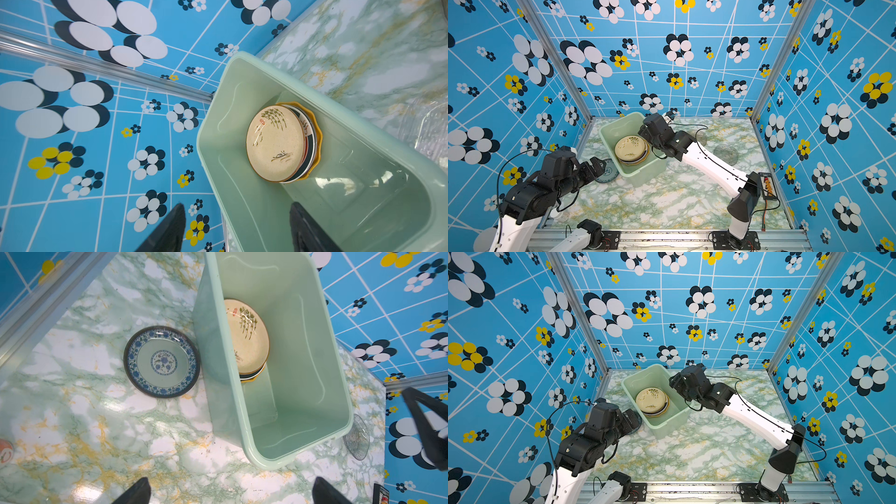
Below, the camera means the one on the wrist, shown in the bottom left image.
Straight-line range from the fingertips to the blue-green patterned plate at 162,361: 33cm.
